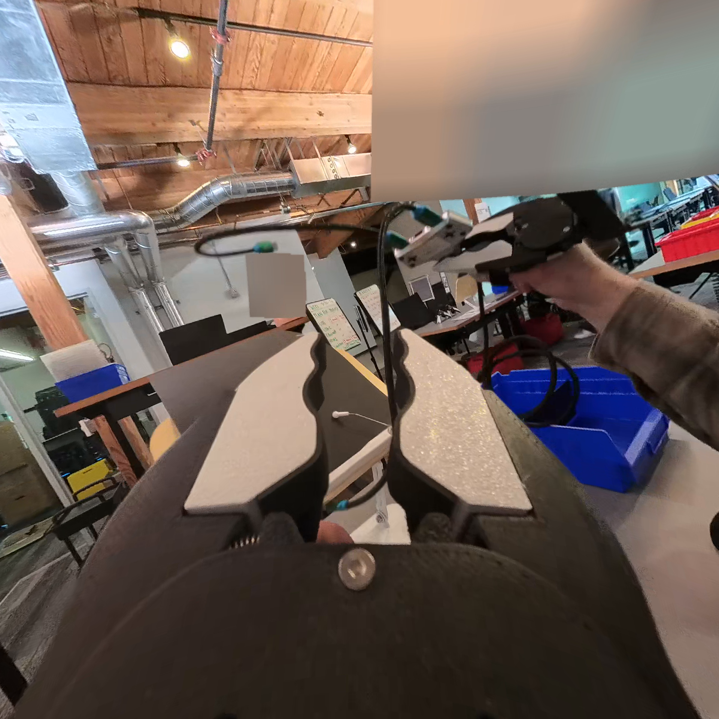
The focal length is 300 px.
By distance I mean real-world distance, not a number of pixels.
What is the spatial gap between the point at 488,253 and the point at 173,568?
388mm

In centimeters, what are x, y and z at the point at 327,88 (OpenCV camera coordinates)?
(-34.1, -292.0, 325.1)

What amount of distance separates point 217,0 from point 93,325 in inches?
126.27

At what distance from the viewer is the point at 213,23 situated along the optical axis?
2190mm

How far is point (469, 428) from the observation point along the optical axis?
0.260 ft

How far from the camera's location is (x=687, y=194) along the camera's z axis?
168.87 inches

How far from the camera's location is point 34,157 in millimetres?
1719

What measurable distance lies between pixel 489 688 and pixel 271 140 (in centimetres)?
452.9

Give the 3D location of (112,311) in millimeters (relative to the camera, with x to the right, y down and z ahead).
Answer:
(-2661, -522, 3246)

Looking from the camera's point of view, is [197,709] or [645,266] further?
[645,266]

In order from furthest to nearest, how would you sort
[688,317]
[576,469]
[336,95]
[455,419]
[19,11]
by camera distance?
[336,95]
[19,11]
[576,469]
[688,317]
[455,419]

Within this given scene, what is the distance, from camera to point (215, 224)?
12.273 ft

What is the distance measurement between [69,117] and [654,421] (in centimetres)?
262.9

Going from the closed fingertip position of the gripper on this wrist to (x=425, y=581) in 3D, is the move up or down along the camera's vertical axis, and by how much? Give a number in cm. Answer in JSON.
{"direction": "down", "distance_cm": 4.5}

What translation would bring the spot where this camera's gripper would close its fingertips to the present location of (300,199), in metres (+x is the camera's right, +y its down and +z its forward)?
(-0.851, -2.313, 4.235)

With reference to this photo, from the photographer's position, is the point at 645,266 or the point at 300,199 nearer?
the point at 645,266

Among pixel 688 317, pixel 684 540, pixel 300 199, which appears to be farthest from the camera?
pixel 300 199

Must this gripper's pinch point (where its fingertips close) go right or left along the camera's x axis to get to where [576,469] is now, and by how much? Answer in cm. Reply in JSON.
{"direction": "right", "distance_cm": 31.3}

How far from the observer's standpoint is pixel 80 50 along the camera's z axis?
6.751 feet

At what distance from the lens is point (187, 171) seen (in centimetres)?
362.4

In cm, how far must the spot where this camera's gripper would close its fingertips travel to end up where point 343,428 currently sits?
32.9

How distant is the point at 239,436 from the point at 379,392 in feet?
1.463

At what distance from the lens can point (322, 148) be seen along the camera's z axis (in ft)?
14.024

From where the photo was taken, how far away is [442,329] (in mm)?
2492

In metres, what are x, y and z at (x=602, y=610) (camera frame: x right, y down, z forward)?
(0.038, 0.040, 0.048)

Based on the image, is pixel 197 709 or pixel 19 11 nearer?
pixel 197 709

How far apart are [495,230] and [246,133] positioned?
343.8 cm
